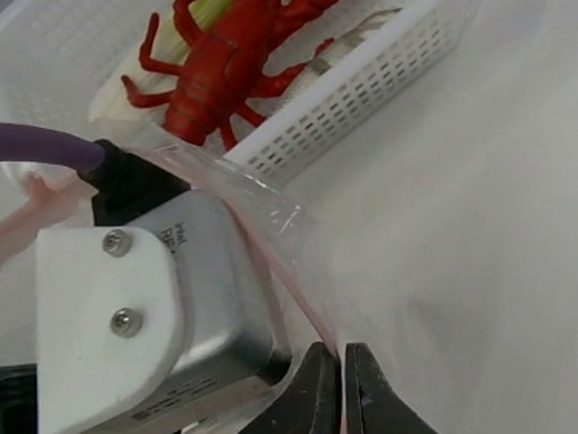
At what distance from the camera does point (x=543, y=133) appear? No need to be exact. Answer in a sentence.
In camera coordinates, point (x=543, y=133) has a depth of 40cm.

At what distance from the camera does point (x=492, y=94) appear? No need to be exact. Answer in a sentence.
In camera coordinates, point (x=492, y=94) has a depth of 43cm.

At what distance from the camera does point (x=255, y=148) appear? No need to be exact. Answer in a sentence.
In camera coordinates, point (x=255, y=148) has a depth of 37cm.

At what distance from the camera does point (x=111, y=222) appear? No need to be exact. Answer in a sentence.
In camera coordinates, point (x=111, y=222) has a depth of 13cm.

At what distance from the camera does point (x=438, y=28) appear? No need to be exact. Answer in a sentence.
In camera coordinates, point (x=438, y=28) has a depth of 41cm.

